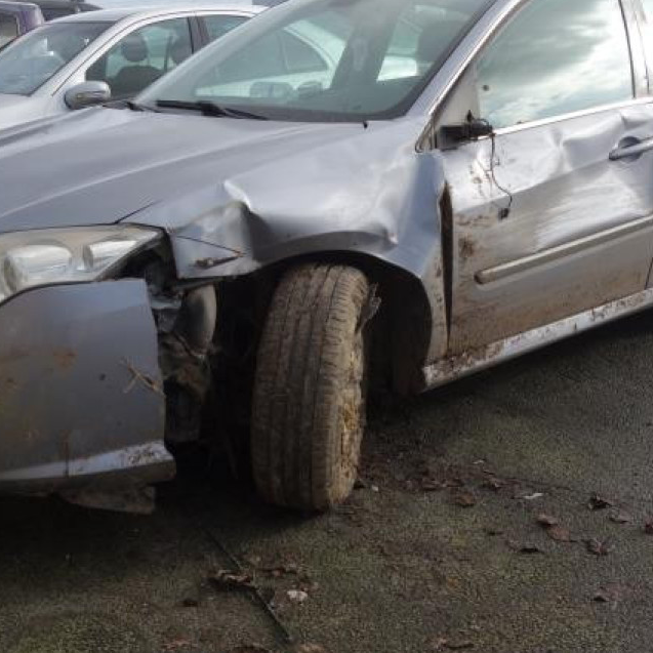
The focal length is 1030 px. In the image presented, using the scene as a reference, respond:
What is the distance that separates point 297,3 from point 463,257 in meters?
1.60

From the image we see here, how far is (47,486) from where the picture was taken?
2.57m

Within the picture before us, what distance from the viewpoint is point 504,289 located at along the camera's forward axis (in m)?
3.39

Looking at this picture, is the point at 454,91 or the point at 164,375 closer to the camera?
the point at 164,375

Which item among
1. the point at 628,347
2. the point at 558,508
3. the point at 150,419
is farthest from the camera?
the point at 628,347

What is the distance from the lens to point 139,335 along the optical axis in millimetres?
2543

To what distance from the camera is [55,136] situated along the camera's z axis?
3346 millimetres

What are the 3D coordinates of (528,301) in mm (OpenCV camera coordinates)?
(684, -84, 3518)

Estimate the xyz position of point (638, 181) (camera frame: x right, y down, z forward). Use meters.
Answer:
(1.14, -0.53, 3.79)

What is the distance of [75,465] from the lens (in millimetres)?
2575

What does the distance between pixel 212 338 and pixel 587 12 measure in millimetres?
2031

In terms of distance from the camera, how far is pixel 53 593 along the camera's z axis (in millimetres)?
2673

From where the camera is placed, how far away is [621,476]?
3.35 metres

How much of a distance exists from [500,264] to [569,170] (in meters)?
0.46

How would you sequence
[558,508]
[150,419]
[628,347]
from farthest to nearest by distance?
[628,347], [558,508], [150,419]

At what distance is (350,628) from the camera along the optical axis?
8.27 feet

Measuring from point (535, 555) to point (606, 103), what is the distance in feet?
5.78

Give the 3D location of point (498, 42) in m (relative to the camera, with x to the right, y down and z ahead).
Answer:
(0.58, -0.96, 3.48)

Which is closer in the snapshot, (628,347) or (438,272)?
(438,272)

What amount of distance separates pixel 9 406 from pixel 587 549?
1598 millimetres

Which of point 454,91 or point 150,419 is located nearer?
point 150,419

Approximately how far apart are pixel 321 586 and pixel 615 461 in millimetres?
1251

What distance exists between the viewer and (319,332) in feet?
9.24
